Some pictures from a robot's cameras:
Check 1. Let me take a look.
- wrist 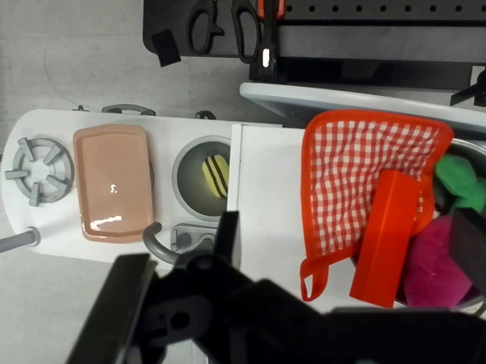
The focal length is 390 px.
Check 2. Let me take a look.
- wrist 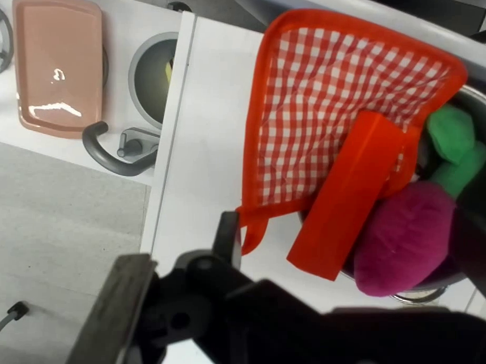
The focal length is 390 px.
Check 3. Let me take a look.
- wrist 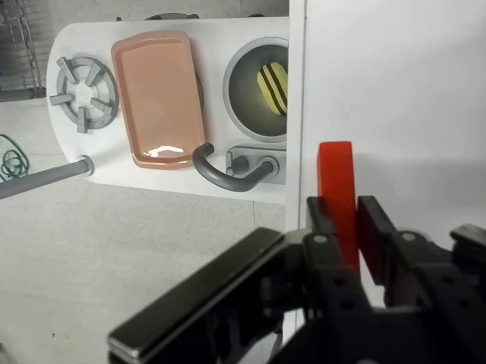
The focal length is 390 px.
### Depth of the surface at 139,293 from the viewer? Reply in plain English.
The camera depth at the surface at 139,293 is 58.6 in.

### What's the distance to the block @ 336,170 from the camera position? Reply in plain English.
The depth of the block @ 336,170 is 6.6 in.

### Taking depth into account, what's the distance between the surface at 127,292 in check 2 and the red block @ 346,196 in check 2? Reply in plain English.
Taking depth into account, the surface at 127,292 in check 2 and the red block @ 346,196 in check 2 are 5.2 in apart.

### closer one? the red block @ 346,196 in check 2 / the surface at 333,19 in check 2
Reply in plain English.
Looking at the red block @ 346,196 in check 2 and the surface at 333,19 in check 2, what sits nearer the lens is the surface at 333,19 in check 2.

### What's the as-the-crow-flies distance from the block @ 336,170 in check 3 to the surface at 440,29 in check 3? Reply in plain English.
Taking depth into account, the block @ 336,170 in check 3 and the surface at 440,29 in check 3 are 4.0 in apart.

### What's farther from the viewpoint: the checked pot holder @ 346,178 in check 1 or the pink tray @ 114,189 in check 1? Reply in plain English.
Between the checked pot holder @ 346,178 in check 1 and the pink tray @ 114,189 in check 1, the more distant from the lens is the pink tray.

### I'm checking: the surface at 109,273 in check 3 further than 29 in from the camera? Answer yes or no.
yes

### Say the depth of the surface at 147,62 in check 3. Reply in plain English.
From the lens, the surface at 147,62 in check 3 is about 26.4 in away.

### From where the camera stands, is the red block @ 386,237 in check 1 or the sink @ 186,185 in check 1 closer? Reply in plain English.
Of the sink @ 186,185 in check 1 and the red block @ 386,237 in check 1, the one nearer the lens is the red block.

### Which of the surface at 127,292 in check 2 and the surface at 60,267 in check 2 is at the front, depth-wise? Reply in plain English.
Comparing the surface at 127,292 in check 2 with the surface at 60,267 in check 2, the nearer to the camera is the surface at 127,292 in check 2.

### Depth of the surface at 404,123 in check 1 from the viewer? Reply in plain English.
The camera sees the surface at 404,123 in check 1 at a depth of 9.7 in.

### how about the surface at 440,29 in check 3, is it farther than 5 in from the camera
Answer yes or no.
yes

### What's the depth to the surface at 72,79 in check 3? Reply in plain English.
From the look of it, the surface at 72,79 in check 3 is 29.7 in from the camera.

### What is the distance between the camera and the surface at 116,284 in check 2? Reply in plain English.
Along the camera's viewing axis, the surface at 116,284 in check 2 is 4.3 in out.

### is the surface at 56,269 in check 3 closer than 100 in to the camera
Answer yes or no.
yes

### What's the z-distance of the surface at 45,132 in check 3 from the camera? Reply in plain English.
Measured from the camera, the surface at 45,132 in check 3 is 57.6 in away.

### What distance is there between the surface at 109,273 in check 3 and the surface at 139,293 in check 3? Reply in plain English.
A string stretched from the surface at 109,273 in check 3 to the surface at 139,293 in check 3 would measure 5.6 in.

